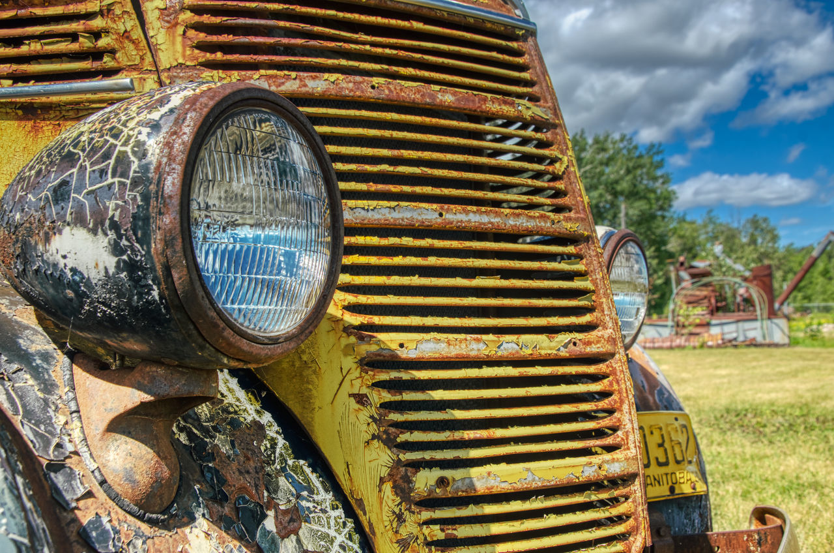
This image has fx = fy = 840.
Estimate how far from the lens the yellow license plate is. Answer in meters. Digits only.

1.51

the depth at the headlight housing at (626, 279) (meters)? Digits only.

1.50

